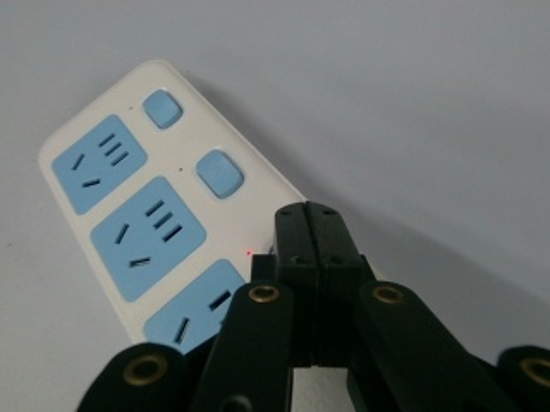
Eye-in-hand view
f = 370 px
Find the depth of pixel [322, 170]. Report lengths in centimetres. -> 15.3 centimetres.
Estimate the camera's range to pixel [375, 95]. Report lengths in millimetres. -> 160 millimetres.
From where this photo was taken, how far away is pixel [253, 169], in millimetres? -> 126 millimetres.
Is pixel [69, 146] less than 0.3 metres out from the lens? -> Yes.
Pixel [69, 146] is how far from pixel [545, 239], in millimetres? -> 180 millimetres.
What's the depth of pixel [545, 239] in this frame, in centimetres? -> 12.4 centimetres.
